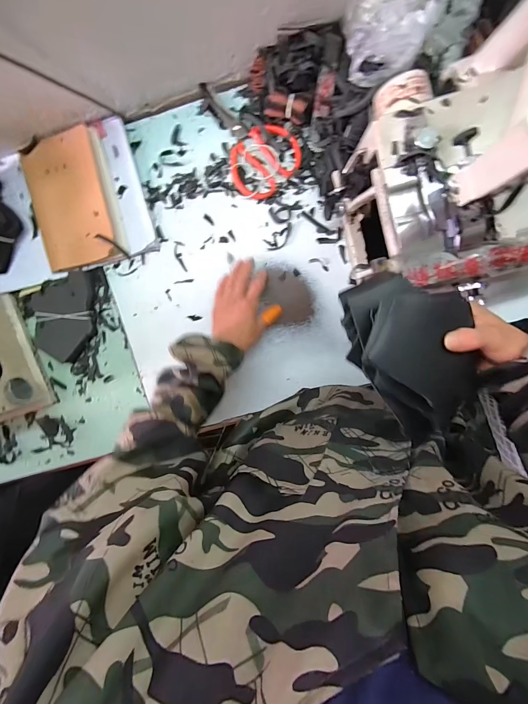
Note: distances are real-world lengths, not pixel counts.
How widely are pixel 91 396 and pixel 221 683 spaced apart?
516mm

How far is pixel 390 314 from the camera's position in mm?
305

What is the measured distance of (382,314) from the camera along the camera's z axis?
0.998ft

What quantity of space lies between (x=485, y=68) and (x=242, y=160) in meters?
0.329

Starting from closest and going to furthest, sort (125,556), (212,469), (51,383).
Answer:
(125,556)
(212,469)
(51,383)

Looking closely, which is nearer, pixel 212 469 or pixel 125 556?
pixel 125 556

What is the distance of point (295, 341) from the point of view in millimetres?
550

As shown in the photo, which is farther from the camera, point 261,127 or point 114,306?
point 114,306

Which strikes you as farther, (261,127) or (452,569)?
(261,127)

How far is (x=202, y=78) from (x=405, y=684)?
0.704 m

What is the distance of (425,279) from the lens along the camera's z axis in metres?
0.393

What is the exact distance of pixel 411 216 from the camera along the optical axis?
0.392 meters

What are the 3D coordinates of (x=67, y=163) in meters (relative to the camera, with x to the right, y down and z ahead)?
(-0.318, -0.305, 0.505)

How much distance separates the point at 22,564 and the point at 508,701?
1.052ft

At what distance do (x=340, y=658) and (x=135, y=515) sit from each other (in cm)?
18.0

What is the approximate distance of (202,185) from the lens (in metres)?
0.525

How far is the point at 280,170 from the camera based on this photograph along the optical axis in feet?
1.673

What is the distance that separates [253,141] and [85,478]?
1.752ft

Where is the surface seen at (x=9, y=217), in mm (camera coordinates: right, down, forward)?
(-423, -224, 520)

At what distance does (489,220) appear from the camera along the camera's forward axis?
376 millimetres

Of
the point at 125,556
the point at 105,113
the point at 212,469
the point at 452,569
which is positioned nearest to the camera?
the point at 452,569

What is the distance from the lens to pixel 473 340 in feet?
0.983

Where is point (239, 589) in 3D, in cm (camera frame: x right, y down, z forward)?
(-1.6, 15.7, 20.6)
